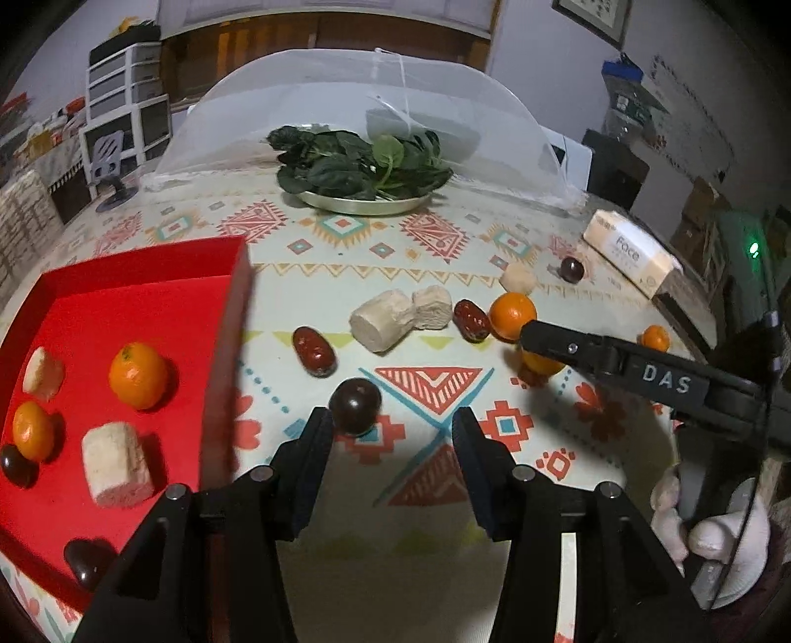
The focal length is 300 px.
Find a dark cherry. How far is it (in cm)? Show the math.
Pixel: (355, 402)
Endpoints: (344, 434), (363, 378)
Size in pixels = √((363 − 344)² + (434 − 378)²) = 59 px
True size ≈ 2.8 cm
Depth = focal length × true size ÷ size in pixels = 300 × 2.8 ÷ 59 = 14.2 cm
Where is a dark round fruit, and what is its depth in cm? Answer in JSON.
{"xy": [572, 271], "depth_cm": 26.9}
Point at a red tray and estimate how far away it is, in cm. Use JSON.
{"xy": [177, 298], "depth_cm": 18.0}
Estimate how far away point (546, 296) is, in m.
0.253
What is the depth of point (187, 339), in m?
0.160
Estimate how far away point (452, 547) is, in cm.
11.3
